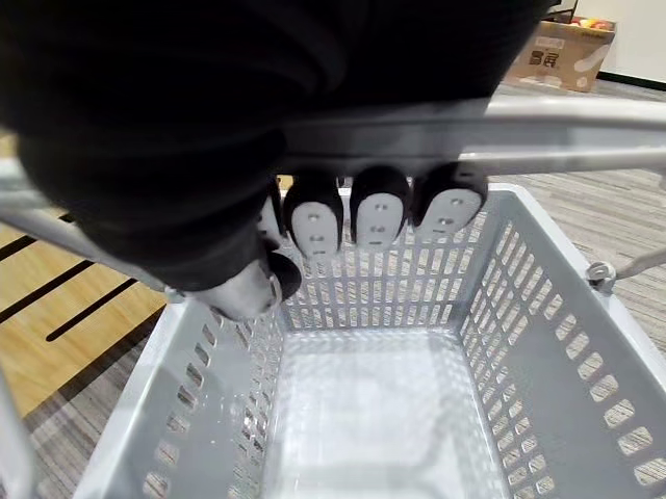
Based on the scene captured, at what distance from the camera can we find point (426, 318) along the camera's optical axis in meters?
0.39

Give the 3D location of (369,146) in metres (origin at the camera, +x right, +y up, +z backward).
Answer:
(0.011, 0.028, -0.077)

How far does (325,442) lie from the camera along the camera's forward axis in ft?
1.08

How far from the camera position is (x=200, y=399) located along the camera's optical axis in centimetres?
20.2

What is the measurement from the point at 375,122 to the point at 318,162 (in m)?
0.02

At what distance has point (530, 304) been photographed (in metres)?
0.24

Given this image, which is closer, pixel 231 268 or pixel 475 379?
pixel 231 268

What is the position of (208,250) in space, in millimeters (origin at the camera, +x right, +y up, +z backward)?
(-24, 2, -66)

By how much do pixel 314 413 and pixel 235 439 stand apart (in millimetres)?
117

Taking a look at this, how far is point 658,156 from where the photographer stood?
7.3 cm

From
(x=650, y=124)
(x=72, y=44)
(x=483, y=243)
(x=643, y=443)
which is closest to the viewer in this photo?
(x=72, y=44)

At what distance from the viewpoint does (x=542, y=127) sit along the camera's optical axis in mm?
70

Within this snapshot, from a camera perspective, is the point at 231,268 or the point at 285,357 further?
the point at 285,357

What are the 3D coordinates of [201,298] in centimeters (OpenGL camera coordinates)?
(-3.5, -1.1, -8.9)

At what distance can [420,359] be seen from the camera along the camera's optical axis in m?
0.38

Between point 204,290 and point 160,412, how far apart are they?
0.389 feet

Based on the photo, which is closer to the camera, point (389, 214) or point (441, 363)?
point (389, 214)

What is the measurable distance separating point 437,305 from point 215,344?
0.26 meters

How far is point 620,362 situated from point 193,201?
21.0 centimetres

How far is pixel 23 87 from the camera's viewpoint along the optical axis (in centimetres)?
4.3

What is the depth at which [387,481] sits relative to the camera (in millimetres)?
307

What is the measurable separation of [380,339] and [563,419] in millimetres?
219

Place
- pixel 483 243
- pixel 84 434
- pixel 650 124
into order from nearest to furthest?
pixel 650 124 → pixel 483 243 → pixel 84 434
